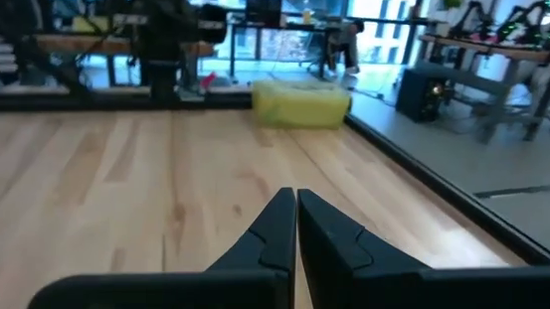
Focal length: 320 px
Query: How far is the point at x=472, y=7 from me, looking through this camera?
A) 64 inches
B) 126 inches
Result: B
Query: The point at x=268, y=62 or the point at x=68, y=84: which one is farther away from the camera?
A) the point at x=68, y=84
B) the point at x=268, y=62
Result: B
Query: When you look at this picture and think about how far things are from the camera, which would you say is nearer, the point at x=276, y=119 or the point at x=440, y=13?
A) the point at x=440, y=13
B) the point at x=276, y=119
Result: B
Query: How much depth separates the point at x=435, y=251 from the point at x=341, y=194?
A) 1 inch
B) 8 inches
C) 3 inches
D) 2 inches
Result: C
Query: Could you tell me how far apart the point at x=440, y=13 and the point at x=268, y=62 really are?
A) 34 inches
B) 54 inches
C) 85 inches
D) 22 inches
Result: C
